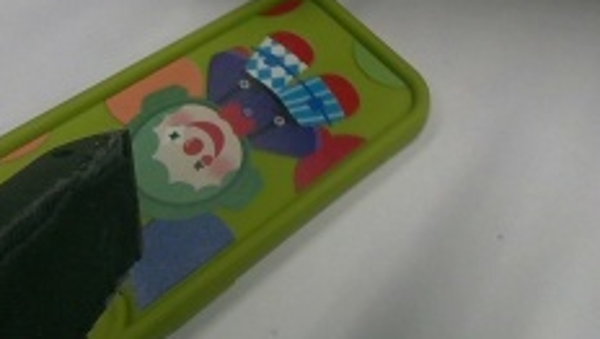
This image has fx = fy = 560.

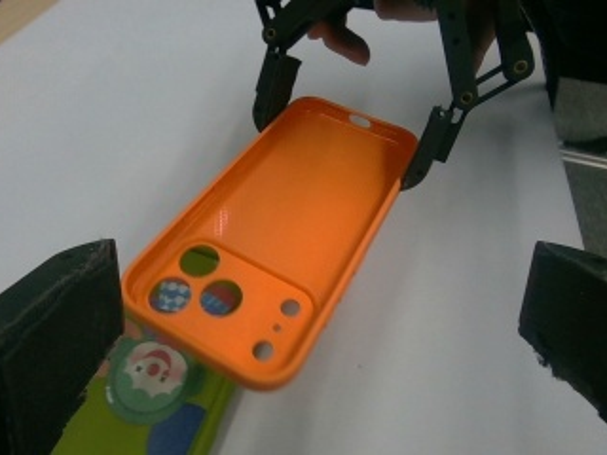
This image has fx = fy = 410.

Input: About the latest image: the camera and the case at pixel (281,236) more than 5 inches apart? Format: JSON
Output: {"estimate": true}
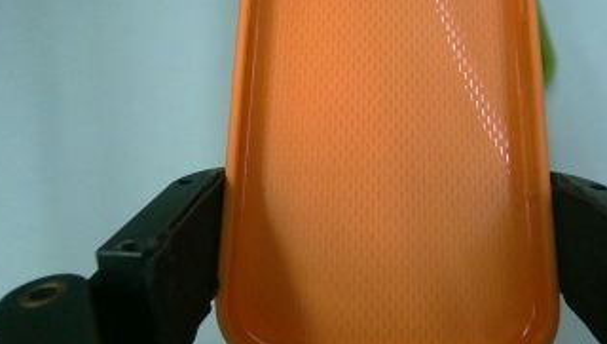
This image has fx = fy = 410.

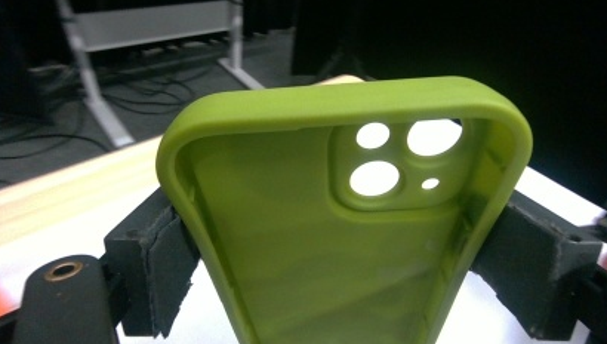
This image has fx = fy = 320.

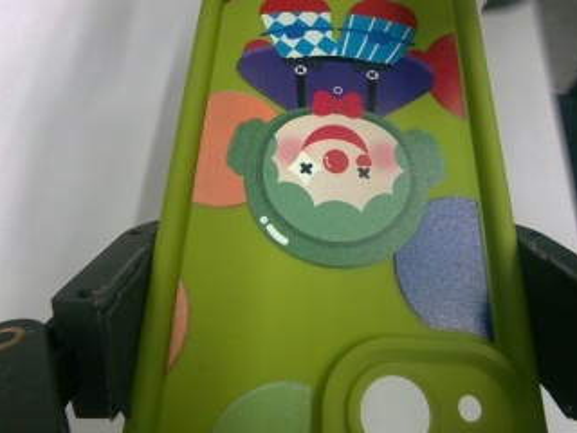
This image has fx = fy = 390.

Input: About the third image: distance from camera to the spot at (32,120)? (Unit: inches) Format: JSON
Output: {"estimate_in": 7.0}
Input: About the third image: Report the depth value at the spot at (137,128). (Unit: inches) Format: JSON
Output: {"estimate_in": 6.9}
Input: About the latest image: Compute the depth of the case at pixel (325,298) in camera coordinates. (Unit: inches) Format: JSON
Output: {"estimate_in": 2.9}
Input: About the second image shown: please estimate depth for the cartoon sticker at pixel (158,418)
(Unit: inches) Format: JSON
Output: {"estimate_in": 7.1}
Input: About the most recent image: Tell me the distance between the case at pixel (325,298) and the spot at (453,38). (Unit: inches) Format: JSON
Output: {"estimate_in": 2.7}
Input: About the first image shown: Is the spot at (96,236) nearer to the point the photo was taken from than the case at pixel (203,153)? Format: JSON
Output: {"estimate": true}
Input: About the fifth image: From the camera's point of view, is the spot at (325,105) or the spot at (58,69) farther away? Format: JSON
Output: {"estimate": "spot at (58,69)"}
